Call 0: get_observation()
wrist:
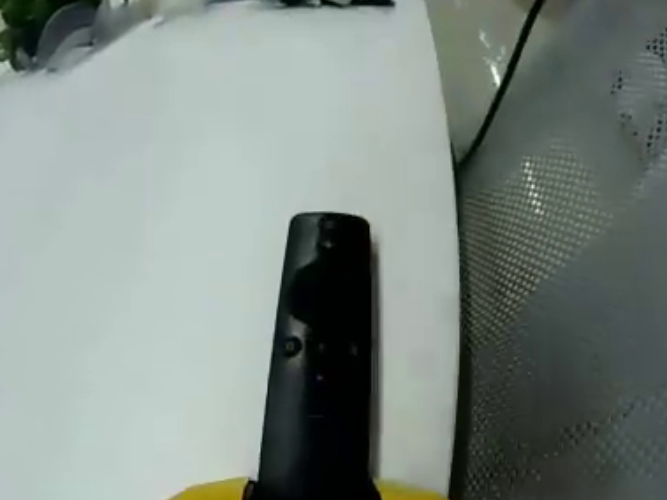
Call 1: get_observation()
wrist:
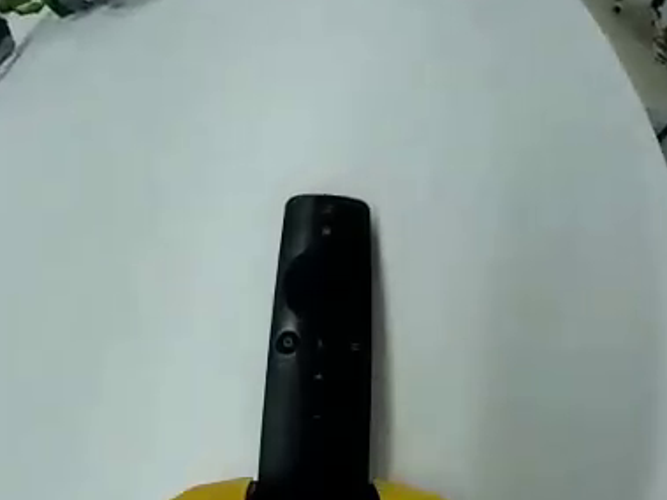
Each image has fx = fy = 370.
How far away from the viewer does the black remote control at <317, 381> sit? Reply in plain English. The depth at the black remote control at <317, 381> is 0.113 m.
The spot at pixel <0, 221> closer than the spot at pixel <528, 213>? no
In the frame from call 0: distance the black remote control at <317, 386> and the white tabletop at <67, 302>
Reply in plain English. From the black remote control at <317, 386> to the white tabletop at <67, 302> it is 0.141 m.
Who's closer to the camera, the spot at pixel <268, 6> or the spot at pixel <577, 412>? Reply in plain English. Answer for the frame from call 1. Weighing the spot at pixel <268, 6> against the spot at pixel <577, 412> for camera distance, the nearer is the spot at pixel <577, 412>.
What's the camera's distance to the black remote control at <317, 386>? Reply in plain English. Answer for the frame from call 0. From where the picture was taken, the black remote control at <317, 386> is about 0.111 m away.
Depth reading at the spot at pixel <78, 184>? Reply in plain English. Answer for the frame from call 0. In camera coordinates, the spot at pixel <78, 184> has a depth of 0.209 m.
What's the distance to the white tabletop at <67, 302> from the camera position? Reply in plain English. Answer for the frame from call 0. From where the picture was taken, the white tabletop at <67, 302> is about 0.155 m away.
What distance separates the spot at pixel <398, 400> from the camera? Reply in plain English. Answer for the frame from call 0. The spot at pixel <398, 400> has a depth from the camera of 0.134 m.
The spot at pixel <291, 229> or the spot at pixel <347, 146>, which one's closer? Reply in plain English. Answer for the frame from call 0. Of the spot at pixel <347, 146> and the spot at pixel <291, 229>, nearest the camera position is the spot at pixel <291, 229>.
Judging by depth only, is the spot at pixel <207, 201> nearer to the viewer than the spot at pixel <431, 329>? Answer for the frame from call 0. no
